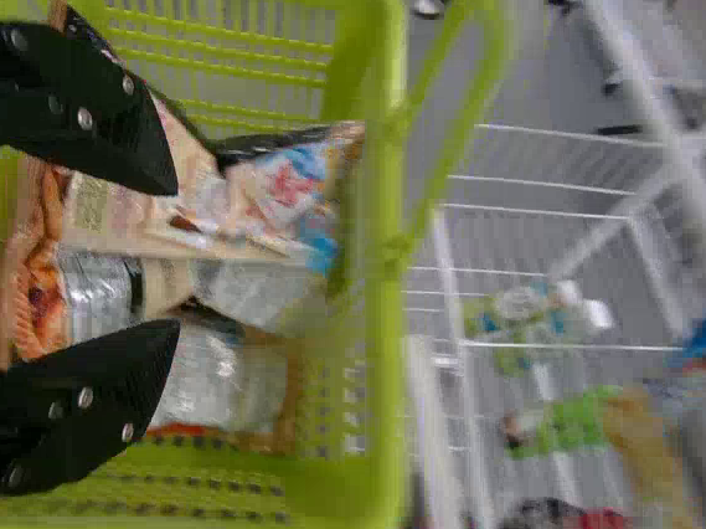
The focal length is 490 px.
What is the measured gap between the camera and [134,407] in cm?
13.5

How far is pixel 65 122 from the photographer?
0.114 m

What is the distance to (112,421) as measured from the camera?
0.127m

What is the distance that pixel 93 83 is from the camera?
122 millimetres
